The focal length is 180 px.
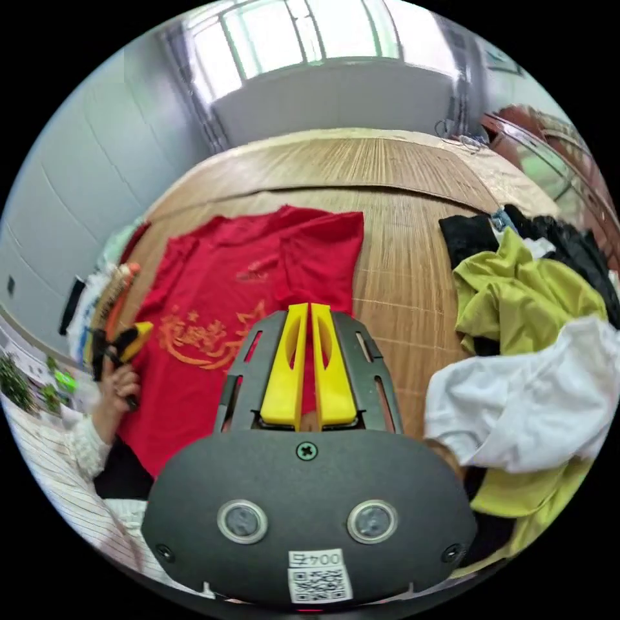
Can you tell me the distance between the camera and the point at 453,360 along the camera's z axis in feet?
0.67

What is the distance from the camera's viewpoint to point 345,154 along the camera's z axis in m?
0.55

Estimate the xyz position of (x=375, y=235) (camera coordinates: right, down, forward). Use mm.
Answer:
(130, -159, 330)

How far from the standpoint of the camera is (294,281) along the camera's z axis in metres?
0.31

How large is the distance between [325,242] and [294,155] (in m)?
0.65

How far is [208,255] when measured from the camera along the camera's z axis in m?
0.40

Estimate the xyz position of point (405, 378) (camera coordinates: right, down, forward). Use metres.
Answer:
(0.126, 0.085, 0.211)

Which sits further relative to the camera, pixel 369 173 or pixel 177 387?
pixel 369 173

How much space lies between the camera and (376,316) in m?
0.26

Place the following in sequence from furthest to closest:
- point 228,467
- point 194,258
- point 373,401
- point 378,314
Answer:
point 194,258 → point 378,314 → point 373,401 → point 228,467

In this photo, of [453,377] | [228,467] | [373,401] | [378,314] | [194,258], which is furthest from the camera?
[194,258]

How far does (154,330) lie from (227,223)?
35.2cm

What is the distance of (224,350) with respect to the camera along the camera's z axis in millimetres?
281

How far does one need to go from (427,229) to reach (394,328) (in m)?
0.25

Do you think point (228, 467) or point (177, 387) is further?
point (177, 387)

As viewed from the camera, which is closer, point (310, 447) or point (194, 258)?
point (310, 447)

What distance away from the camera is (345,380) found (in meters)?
0.07

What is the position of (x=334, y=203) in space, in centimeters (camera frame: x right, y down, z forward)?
(5.8, -27.8, 40.0)

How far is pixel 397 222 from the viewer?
1.098ft

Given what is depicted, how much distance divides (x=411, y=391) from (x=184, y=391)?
14.52 inches

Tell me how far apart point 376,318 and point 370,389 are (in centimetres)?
20.5

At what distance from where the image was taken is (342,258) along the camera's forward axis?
306mm

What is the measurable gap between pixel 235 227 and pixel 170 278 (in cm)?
23.2
